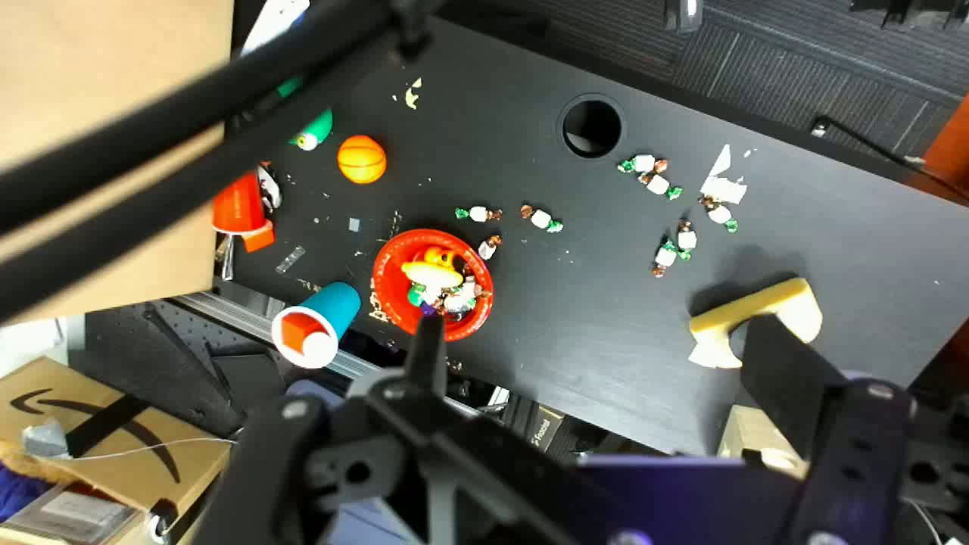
[request] How much distance separates the camera from the yellow sponge? Round it. Tell me briefly.
[reply] In camera coordinates, the yellow sponge has a depth of 0.69 m.
[request] Looking at the orange ball, how wide is it? Round it. Tell me briefly.
[reply] To grasp the orange ball, the gripper must open about 0.06 m.
[request] Estimate how far from the lens the red bowl is. Round it. Tell me briefly.
[reply] From where the picture was taken, the red bowl is about 0.77 m away.
